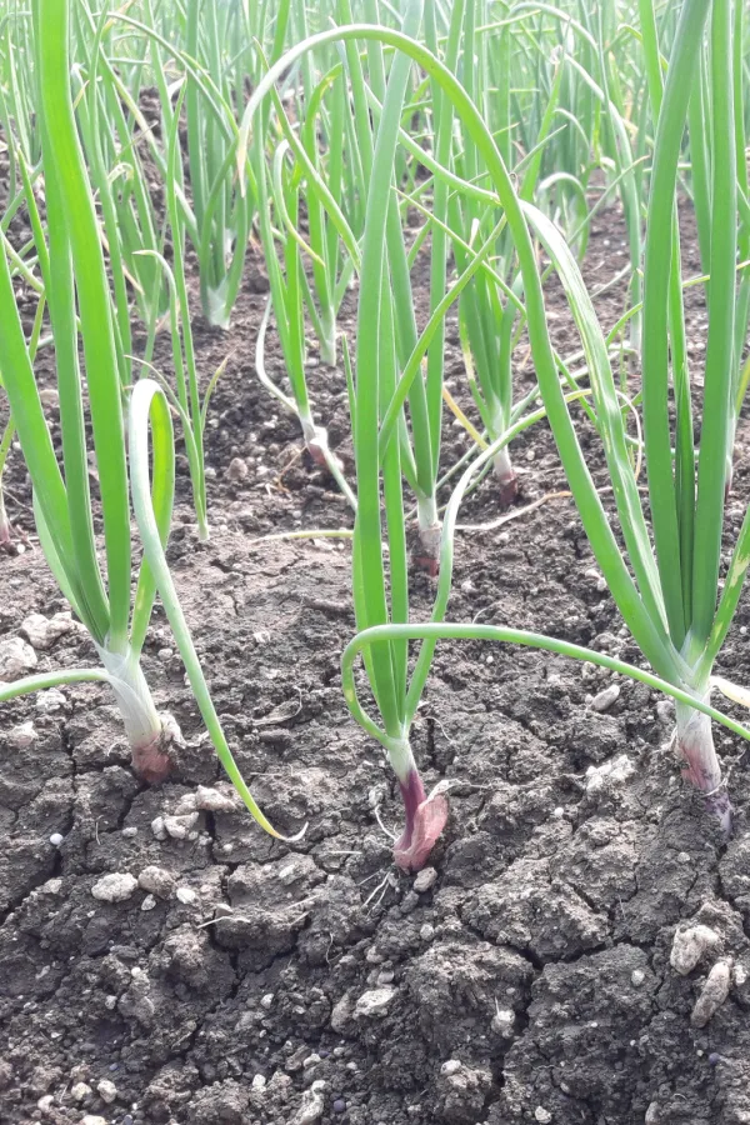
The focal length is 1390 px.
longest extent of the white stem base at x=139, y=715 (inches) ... 2
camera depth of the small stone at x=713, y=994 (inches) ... 15
